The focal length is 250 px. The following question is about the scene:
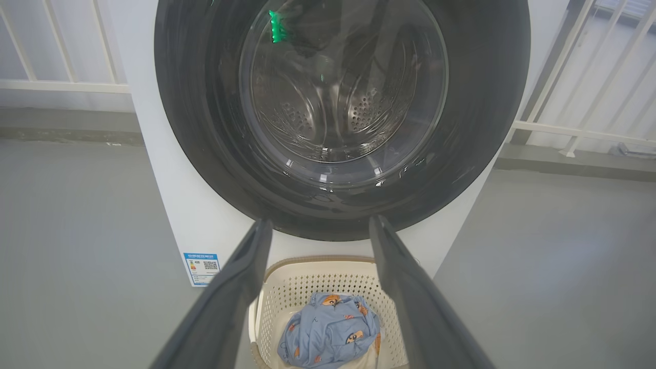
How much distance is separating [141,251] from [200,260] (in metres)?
0.252

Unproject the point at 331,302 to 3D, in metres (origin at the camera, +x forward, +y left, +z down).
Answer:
(0.487, -0.008, 0.237)

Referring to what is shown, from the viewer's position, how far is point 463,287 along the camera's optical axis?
0.641 meters

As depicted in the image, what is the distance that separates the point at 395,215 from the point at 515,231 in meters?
0.699

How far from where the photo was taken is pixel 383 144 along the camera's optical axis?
1.446 ft

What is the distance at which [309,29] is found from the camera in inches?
13.25

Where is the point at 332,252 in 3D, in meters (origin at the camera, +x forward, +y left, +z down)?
(0.526, -0.012, 0.153)

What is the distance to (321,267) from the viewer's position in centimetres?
52.3

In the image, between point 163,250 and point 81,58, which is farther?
point 81,58

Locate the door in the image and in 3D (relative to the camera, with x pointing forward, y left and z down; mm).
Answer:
[492, 102], at (331, -219, -103)

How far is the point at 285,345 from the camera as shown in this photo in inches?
17.51

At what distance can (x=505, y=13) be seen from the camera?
0.891 ft

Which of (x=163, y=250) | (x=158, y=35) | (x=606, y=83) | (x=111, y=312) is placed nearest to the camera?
(x=158, y=35)

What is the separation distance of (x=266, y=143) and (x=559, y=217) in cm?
115.8

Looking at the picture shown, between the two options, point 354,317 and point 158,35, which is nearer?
point 158,35

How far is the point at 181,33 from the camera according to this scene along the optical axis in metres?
0.278

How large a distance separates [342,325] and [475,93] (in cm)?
42.2

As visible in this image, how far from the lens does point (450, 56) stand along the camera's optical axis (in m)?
0.321
